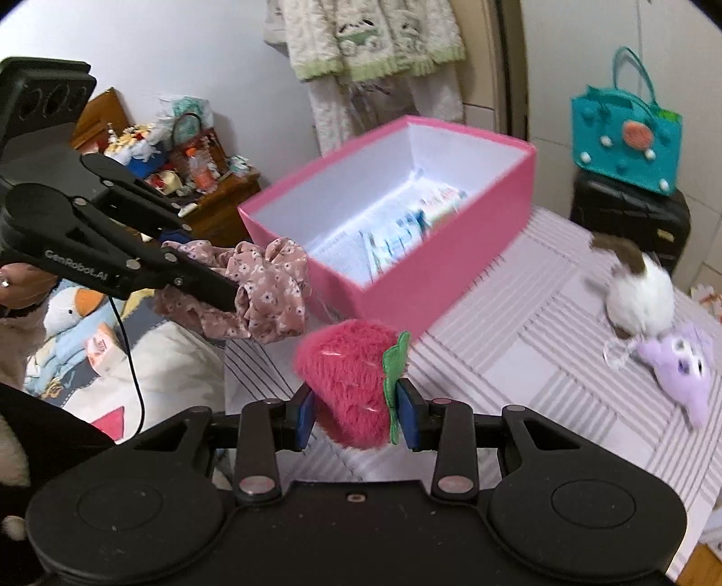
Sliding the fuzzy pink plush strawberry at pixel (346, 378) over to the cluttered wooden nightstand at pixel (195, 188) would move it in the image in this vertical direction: up.
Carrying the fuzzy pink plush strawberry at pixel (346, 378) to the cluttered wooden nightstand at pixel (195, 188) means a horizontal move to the left in the frame.
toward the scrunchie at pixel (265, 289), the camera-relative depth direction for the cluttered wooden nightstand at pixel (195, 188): closer
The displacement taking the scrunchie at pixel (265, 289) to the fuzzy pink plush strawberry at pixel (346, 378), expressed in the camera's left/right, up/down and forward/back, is 4.4 centimetres right, 3.9 centimetres down and 4.4 centimetres back.
